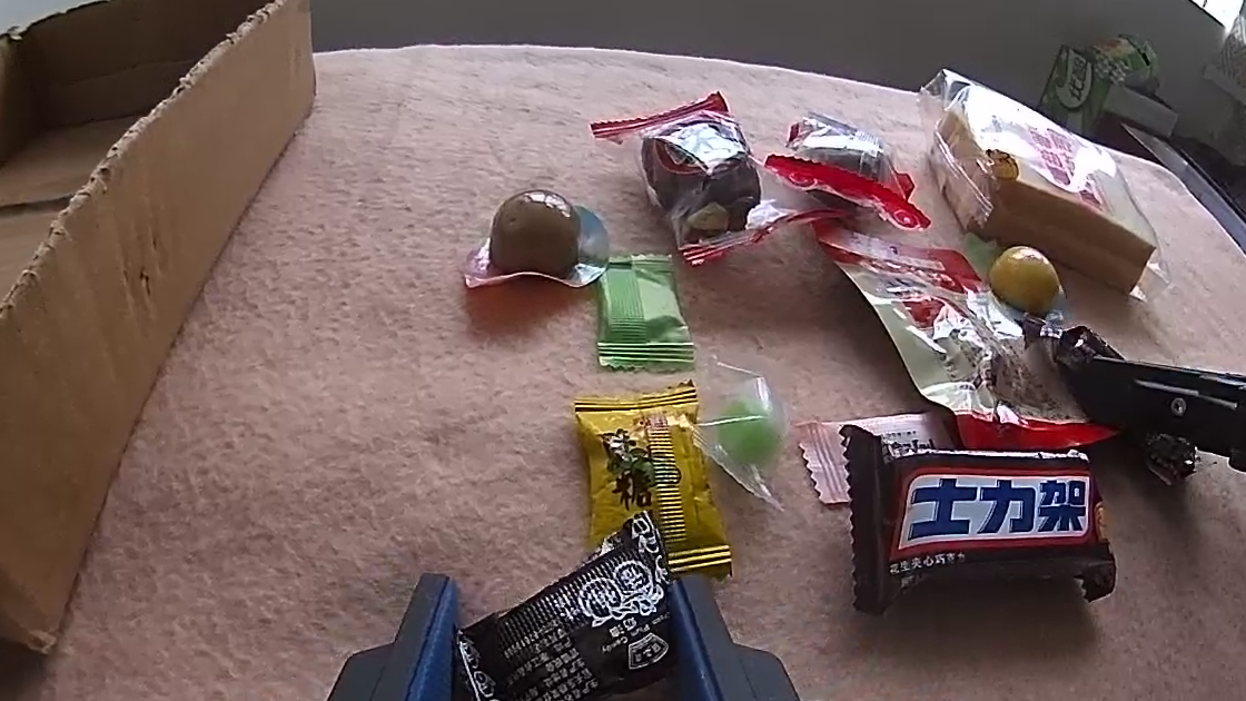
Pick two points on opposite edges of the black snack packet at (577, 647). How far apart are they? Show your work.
Physical size ≈ 2.1 cm
Edge pixels: (540, 591), (608, 693)
Apparent size = √((608 − 540)² + (693 − 591)²) = 123 px
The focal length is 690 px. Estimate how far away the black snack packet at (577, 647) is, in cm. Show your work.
Depth = focal length × physical size ÷ apparent size = 690 × 2.1 ÷ 123 = 11.8 cm
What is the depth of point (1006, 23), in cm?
64.4
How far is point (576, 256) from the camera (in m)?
0.188
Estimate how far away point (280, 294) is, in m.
0.174
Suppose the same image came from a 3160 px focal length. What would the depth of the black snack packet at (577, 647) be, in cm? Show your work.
Depth = focal length × physical size ÷ apparent size = 3160 × 2.1 ÷ 123 = 54.0 cm
